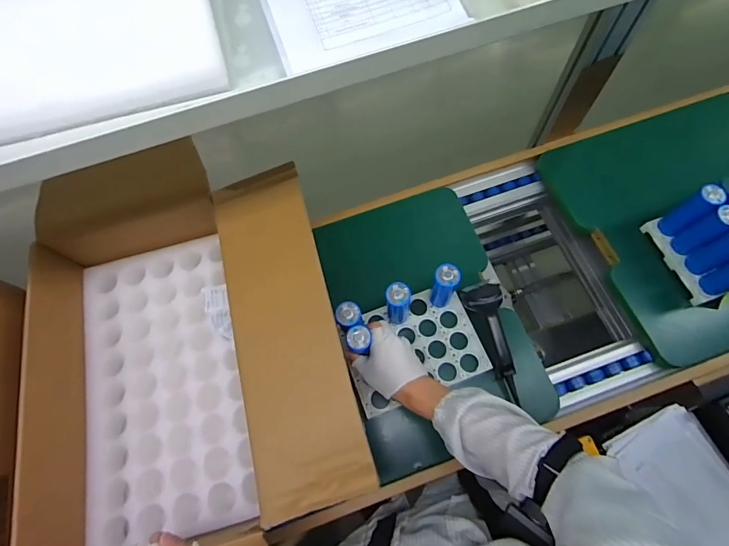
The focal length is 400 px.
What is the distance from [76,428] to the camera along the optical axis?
2.045ft

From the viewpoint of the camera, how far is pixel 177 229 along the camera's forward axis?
28.51 inches

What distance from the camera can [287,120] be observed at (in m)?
1.321

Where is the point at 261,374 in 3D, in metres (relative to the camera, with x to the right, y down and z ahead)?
(-0.131, 0.129, 0.519)

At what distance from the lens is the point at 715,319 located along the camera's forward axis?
74.0 cm

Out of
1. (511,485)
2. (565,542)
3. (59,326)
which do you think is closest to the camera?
(565,542)

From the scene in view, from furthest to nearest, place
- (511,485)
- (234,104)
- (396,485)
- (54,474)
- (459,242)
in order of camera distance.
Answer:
1. (459,242)
2. (396,485)
3. (54,474)
4. (511,485)
5. (234,104)

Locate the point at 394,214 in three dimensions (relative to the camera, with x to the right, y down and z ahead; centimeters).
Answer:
(6.5, -12.7, 86.6)

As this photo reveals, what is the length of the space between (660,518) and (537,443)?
139 mm

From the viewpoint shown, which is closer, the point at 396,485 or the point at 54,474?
the point at 54,474

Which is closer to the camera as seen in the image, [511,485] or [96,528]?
[511,485]

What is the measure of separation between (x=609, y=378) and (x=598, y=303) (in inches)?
9.15

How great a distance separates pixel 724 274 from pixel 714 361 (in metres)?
0.160

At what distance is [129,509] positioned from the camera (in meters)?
0.605

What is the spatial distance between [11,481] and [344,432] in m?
0.436

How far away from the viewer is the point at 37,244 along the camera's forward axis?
63.7 cm

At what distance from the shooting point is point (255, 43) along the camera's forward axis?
324 millimetres

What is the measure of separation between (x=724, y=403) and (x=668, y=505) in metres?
0.195

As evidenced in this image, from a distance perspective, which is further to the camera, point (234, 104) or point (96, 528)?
point (96, 528)

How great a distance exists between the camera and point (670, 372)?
2.399ft

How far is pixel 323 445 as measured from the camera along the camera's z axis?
48.5cm

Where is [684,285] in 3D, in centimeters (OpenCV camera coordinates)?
(61.2, 2.4, 76.2)

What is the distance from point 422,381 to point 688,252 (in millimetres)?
585
